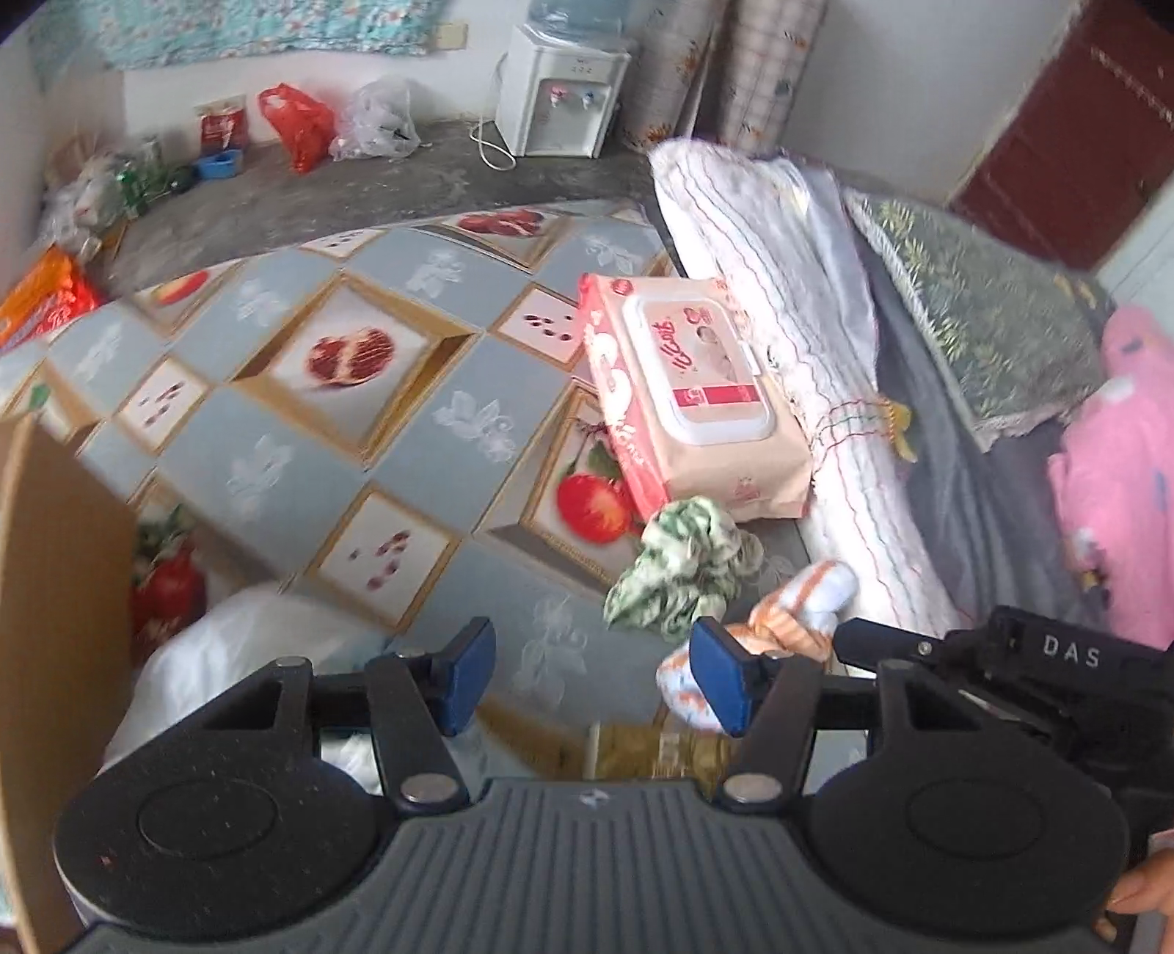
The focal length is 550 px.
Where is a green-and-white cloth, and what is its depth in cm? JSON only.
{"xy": [687, 574], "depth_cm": 26.8}
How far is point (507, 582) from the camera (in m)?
0.295
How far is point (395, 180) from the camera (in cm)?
113.5
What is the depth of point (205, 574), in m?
0.252
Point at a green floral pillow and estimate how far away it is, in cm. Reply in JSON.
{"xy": [1004, 323], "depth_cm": 43.7}
